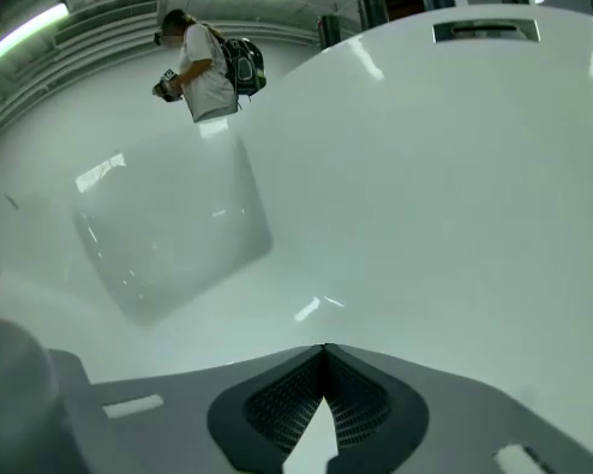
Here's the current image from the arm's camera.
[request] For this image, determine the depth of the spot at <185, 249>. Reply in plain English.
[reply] The camera is 54.8cm from the spot at <185, 249>.
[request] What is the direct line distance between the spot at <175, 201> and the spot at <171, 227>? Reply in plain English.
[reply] My estimate is 8.3cm.
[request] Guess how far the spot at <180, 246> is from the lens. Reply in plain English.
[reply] It's roughly 54.2cm from the lens.
